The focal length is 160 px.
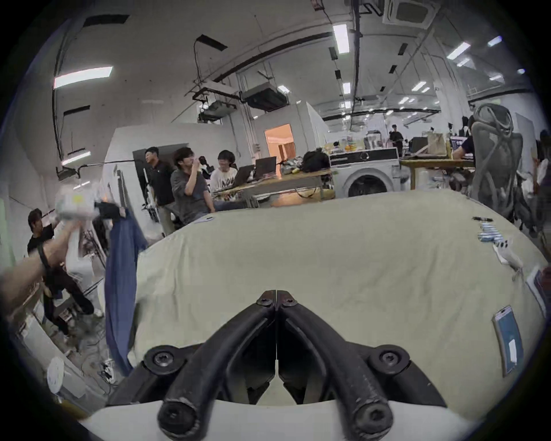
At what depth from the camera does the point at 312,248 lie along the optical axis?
1.685 ft

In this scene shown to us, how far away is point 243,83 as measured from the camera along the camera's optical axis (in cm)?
485.4

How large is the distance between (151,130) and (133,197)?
200.7 centimetres

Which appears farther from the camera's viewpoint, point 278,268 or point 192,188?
point 192,188

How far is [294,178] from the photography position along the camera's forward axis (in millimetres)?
1229

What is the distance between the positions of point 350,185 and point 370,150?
13.64 inches

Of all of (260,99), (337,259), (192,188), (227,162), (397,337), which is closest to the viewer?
(397,337)

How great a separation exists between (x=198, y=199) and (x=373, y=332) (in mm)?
1852

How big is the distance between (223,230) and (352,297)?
77.0 cm

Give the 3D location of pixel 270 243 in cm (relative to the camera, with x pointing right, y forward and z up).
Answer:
(-1.8, 61.7, -8.8)

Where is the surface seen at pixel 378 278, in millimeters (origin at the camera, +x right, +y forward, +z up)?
(236, 314, -132)

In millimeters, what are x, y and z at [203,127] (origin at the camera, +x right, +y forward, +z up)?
(-2570, 4841, 3319)

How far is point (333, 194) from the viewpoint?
4.584 ft

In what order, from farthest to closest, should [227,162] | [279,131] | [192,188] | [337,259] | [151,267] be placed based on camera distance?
[279,131], [227,162], [192,188], [151,267], [337,259]

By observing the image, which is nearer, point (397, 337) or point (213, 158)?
point (397, 337)

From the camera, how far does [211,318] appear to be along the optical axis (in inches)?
12.37

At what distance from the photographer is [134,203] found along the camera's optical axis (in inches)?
116.29

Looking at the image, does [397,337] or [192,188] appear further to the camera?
[192,188]

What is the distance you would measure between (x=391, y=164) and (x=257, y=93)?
4954 mm

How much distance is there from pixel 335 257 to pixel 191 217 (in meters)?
1.621

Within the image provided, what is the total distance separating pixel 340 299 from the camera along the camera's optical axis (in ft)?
0.974

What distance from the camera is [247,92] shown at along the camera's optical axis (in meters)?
4.236

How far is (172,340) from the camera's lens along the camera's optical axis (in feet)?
0.832
